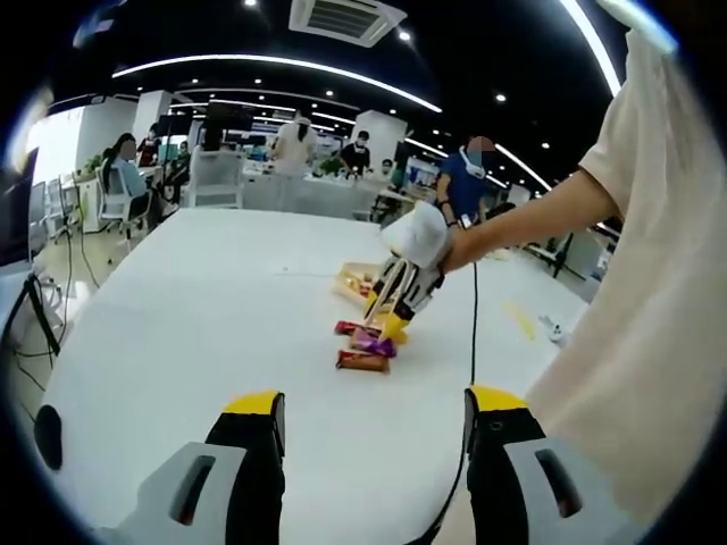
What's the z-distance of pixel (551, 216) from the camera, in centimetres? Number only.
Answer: 25.7
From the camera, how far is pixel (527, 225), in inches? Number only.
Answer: 11.0
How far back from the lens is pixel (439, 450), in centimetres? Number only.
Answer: 25.2
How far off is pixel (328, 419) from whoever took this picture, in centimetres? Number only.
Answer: 26.8
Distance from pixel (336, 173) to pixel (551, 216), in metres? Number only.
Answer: 3.188
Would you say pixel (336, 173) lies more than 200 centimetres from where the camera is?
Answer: Yes.
